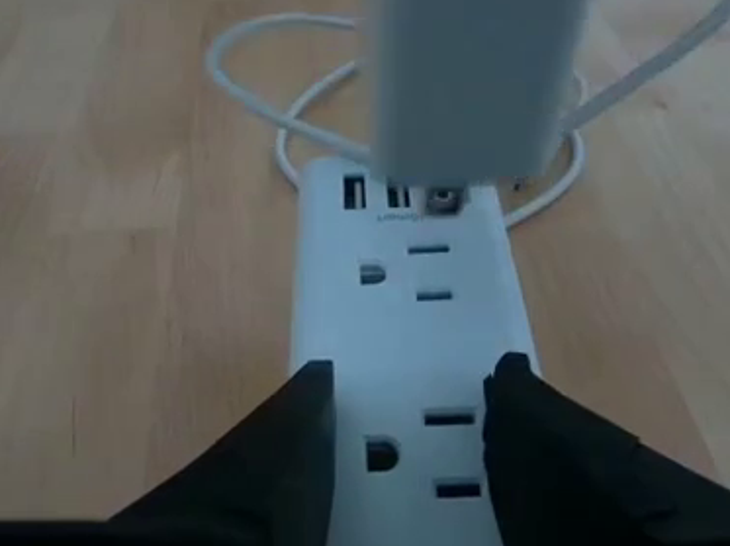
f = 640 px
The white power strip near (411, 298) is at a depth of 11.9 cm.
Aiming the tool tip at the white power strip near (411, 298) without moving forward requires 0.2 cm right and 1.1 cm up.
